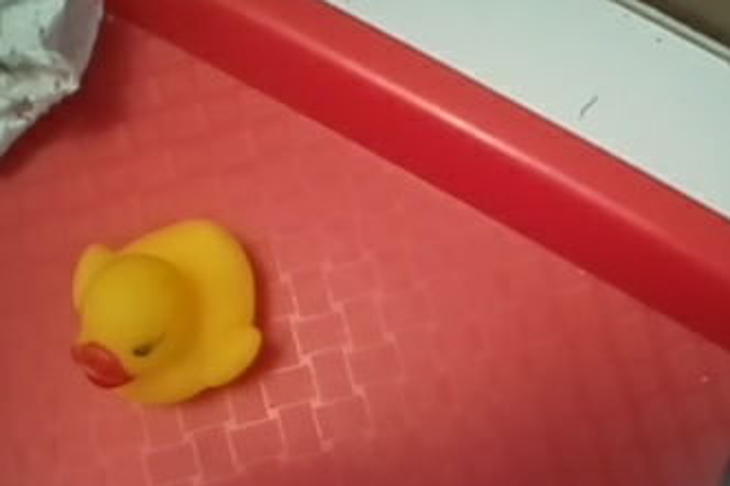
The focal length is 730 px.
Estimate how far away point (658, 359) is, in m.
0.138
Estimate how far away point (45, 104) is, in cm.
12.7
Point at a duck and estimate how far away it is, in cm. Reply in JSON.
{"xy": [168, 302], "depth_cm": 11.4}
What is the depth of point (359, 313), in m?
0.138
